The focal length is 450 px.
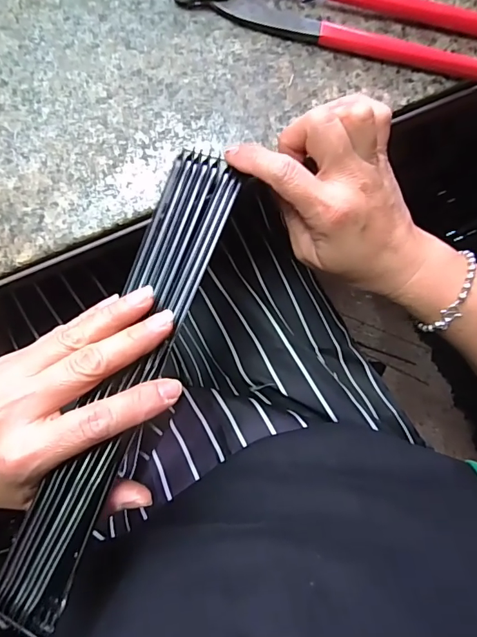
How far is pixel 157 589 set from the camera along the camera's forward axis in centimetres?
23.8

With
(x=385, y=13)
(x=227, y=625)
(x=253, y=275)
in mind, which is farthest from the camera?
(x=253, y=275)

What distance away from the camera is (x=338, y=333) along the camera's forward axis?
440mm

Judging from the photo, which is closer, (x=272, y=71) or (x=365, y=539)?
(x=365, y=539)

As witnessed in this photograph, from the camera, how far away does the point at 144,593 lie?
0.780 ft

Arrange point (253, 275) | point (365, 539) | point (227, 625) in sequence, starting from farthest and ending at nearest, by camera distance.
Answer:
1. point (253, 275)
2. point (365, 539)
3. point (227, 625)

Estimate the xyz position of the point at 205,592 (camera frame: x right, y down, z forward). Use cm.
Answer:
(-1.6, 13.3, 22.8)

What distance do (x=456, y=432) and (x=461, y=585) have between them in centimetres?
100.0

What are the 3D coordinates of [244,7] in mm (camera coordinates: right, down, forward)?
(4, -185, 262)

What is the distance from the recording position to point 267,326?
1.286ft

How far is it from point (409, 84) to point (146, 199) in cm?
17.6

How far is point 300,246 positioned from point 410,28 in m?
0.15

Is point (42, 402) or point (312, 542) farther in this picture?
point (312, 542)

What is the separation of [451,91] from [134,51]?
7.73 inches

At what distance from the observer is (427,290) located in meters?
0.28

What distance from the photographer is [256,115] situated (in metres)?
0.27

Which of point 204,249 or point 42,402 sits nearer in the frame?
point 42,402

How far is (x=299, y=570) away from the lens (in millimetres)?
227

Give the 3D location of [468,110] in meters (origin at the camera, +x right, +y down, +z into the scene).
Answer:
(0.440, -0.400, 0.863)

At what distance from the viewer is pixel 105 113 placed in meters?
0.27

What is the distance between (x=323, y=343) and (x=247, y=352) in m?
0.08

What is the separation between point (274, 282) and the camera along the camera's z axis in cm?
42.7

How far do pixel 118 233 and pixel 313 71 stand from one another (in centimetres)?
15.5
